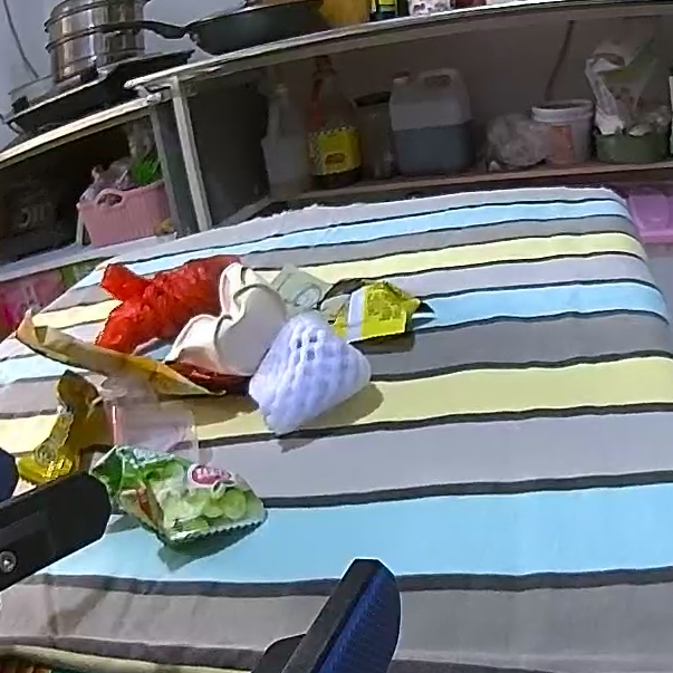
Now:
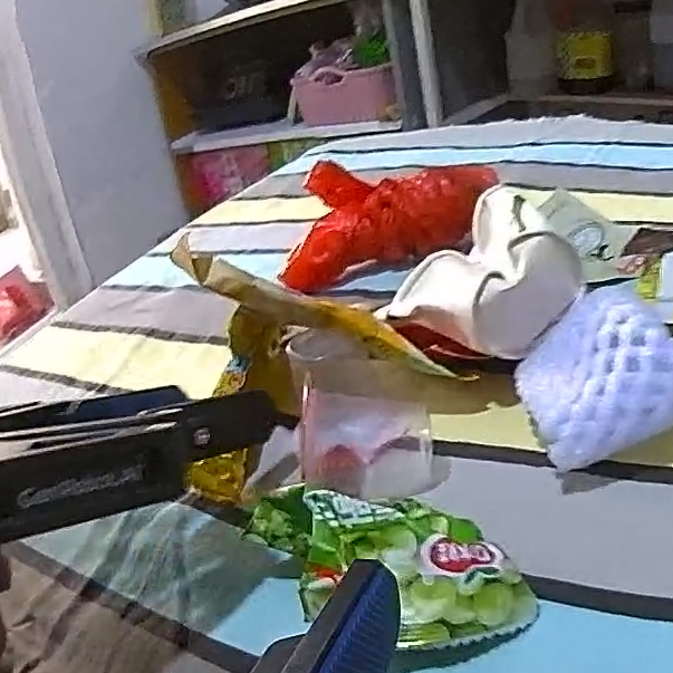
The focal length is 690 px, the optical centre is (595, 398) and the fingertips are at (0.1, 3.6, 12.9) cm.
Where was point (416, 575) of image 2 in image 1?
[186, 490]
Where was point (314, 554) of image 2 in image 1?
[124, 482]
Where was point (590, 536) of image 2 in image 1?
[299, 471]
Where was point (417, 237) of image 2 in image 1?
[184, 314]
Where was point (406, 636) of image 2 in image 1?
[183, 528]
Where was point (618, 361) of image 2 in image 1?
[302, 355]
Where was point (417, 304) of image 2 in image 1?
[182, 348]
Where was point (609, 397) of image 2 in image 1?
[297, 380]
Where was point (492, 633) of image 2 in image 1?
[236, 525]
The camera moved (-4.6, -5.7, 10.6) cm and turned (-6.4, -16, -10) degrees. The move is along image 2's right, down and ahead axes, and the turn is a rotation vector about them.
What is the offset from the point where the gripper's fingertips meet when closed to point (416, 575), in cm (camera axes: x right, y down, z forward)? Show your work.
In image 1: (186, 490)
Lens distortion: large, but it has little effect on this depth
With the camera's turn undone = (186, 490) rotated by (6.4, 16, 10) degrees = (413, 358)
Parallax in y = 358 - 575 = -217 px
Pixels from centre = 358 - 398 = -40 px
Depth = (focal length * move down - pixels from centre * move ahead) / parallax = (690 * (-5.7) - (-40) * 10.6) / (-217) = (-3933 - (-424)) / (-217) = -3509 / (-217) = 16.2 cm
Right of the camera ~ -4.4 cm
Down from the camera ~ 4.4 cm
Offset = (right, down, depth) - fingertips = (-4.4, 4.4, 16.2) - (0.1, 3.6, 12.9) = (-4.5, 0.8, 3.3) cm
Between the fingers? no
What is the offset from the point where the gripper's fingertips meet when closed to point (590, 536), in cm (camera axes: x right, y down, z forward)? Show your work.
In image 1: (299, 471)
Lens distortion: large, but it has little effect on this depth
With the camera's turn undone = (299, 471) rotated by (6.4, 16, 10) degrees = (506, 359)
Parallax in y = 359 - 536 = -177 px
Pixels from centre = 359 - 398 = -39 px
Depth = (focal length * move down - pixels from centre * move ahead) / parallax = (690 * (-5.7) - (-39) * 10.6) / (-177) = (-3933 - (-413.4)) / (-177) = -3519.6 / (-177) = 19.9 cm
Right of the camera = (x - centre x) * depth / focal length = (590 - 595) * 19.9 / 690 = -0.1 cm
Down from the camera = (y - centre y) * depth / focal length = (536 - 398) * 19.9 / 690 = 4.0 cm
Offset = (right, down, depth) - fingertips = (-0.1, 4.0, 19.9) - (0.1, 3.6, 12.9) = (-0.2, 0.4, 7.0) cm
Between the fingers? no
